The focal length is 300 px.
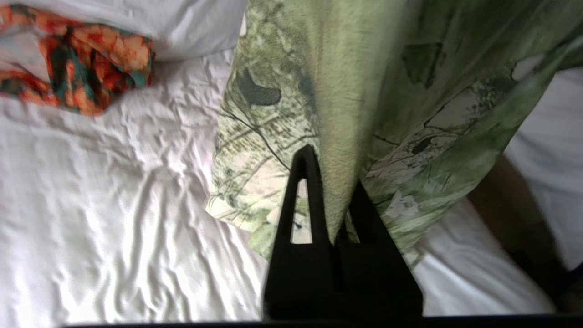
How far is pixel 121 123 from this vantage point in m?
0.719

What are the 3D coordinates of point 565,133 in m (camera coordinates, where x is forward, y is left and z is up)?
(0.968, -0.918, 0.114)

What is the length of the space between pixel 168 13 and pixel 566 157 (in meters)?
1.328

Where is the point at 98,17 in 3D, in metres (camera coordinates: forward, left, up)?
(0.728, 0.483, 0.377)

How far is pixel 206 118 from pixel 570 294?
151.7 cm

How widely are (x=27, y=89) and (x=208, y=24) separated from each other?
0.466 meters

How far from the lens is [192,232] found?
0.605 meters

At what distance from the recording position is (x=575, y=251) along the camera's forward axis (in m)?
1.046

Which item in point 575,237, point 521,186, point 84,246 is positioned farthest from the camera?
point 521,186

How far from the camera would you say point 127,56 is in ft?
2.325

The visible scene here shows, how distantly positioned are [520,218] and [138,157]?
1.601 m

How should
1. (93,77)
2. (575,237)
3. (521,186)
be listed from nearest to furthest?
1. (93,77)
2. (575,237)
3. (521,186)

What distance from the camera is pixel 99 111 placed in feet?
2.340

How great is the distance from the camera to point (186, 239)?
596mm

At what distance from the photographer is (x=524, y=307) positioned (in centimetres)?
60.5

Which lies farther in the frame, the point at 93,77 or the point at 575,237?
the point at 575,237

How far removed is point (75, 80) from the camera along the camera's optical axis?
0.677 metres

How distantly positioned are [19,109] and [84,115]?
0.142m

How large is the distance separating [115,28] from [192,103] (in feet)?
0.842

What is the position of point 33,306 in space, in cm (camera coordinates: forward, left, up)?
(50.4, 44.6, -24.1)

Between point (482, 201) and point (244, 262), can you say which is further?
point (482, 201)

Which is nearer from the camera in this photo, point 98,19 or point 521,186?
point 98,19

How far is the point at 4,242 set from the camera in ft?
1.803
